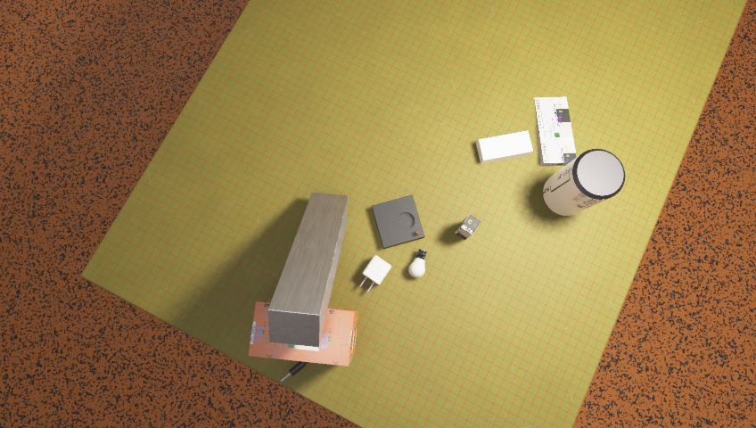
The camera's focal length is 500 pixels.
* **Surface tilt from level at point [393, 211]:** 1°
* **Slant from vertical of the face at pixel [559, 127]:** 82°
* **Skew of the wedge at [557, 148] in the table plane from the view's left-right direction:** 89°
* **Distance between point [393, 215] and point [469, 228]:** 11 cm
